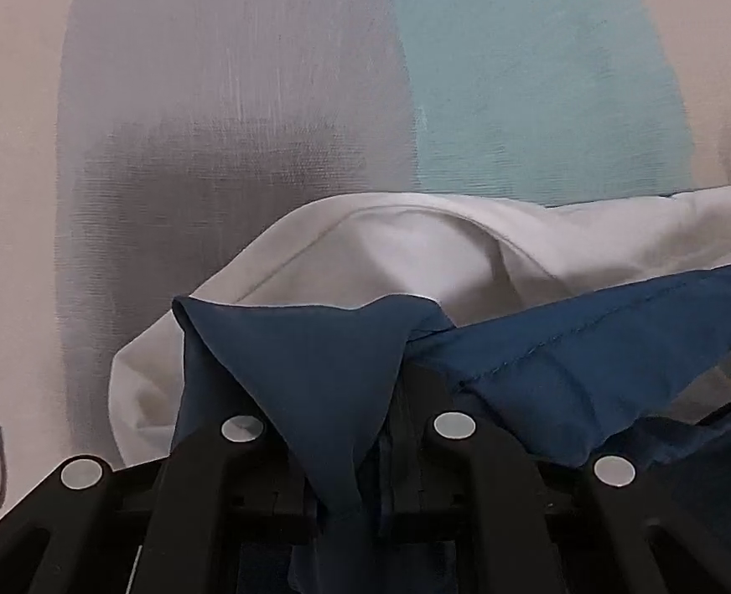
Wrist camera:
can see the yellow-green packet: No
